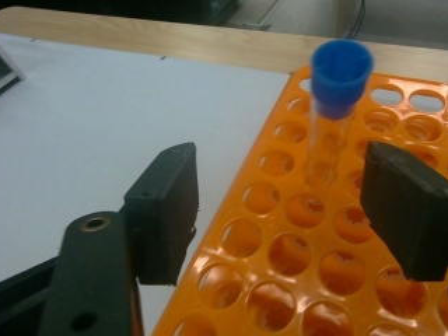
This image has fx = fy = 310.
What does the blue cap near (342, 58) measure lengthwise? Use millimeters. 22 millimetres
